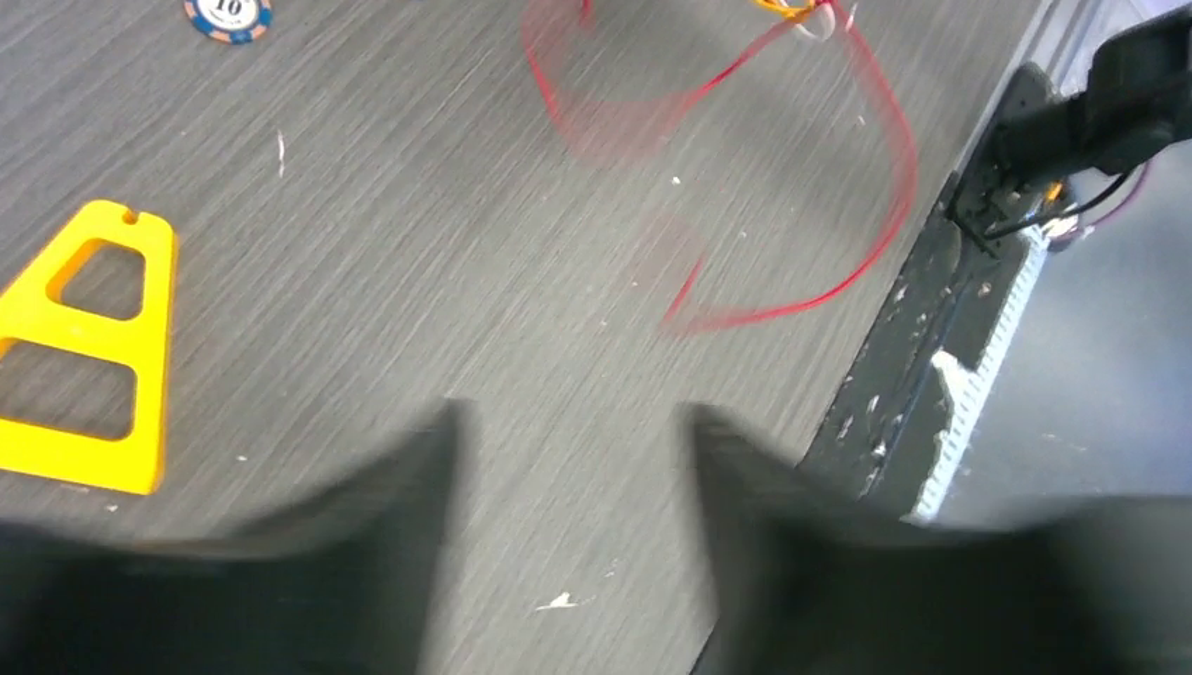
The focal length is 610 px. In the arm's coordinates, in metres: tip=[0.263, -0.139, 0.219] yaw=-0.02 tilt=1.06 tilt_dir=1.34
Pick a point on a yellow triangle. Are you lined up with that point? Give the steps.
Yellow triangle: pixel (51, 453)
Where the gripper would land, going straight down: (459, 424)
Gap right in the image ~ -0.178 m
Gap up in the image ~ -0.014 m
Image right, in the arm's axes = (cos(yaw), sin(yaw)) = (cos(-0.02), sin(-0.02)) = (1.000, -0.020)
Image up, in the arm's axes = (-sin(yaw), cos(yaw)) = (0.020, 1.000)
Move = gap right * image right + gap up * image up = -0.178 * (1.000, -0.020) + (-0.014) * (0.020, 1.000) = (-0.178, -0.010) m
Target = tip + move = (0.263, -0.139) + (-0.178, -0.010) = (0.085, -0.149) m
Length of the move = sqrt((-0.178)**2 + (-0.010)**2) = 0.178 m
Lined up (within 0.02 m)? 0.178 >= 0.02, so no
